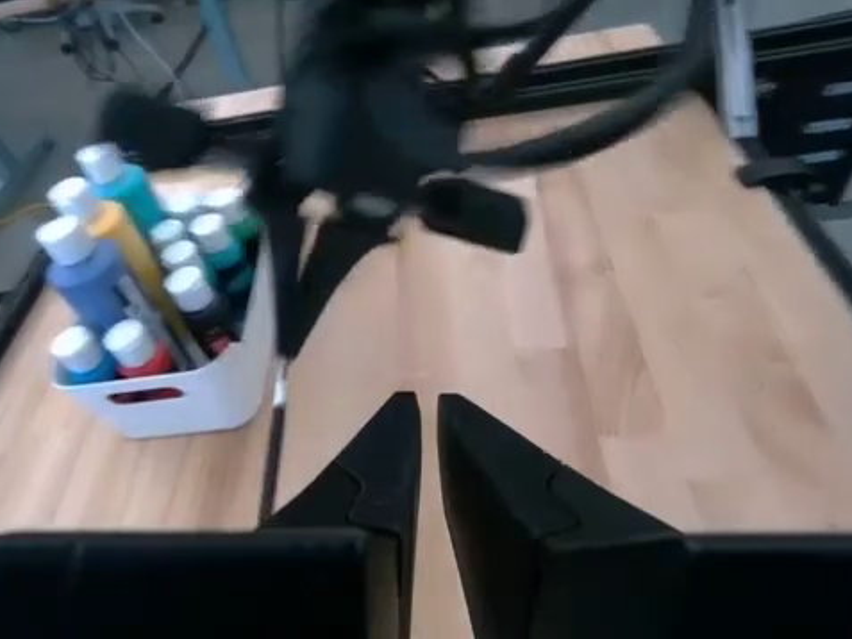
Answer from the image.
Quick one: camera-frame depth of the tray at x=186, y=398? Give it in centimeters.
41.3 centimetres
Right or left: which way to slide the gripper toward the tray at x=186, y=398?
left
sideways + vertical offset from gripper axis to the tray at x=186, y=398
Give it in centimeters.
left by 14.7 centimetres, down by 13.7 centimetres
